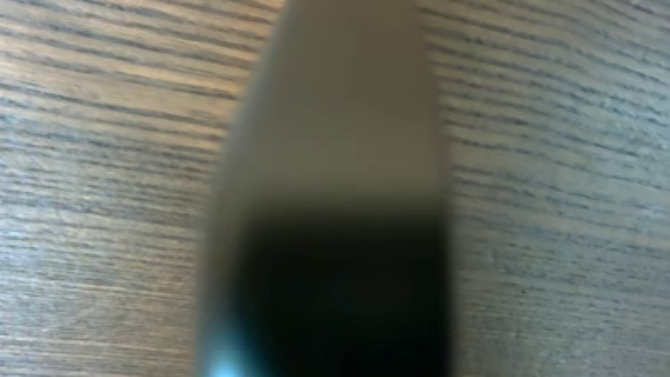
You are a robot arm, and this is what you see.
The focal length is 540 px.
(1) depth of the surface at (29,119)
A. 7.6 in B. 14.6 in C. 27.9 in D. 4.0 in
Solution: D
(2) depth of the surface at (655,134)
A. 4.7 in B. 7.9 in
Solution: A
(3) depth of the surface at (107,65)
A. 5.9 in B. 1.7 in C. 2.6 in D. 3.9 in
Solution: D
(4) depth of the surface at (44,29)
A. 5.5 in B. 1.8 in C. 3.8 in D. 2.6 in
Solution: C
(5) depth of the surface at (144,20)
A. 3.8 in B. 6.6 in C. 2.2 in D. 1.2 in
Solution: A
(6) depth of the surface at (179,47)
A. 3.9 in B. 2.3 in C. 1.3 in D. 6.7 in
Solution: A
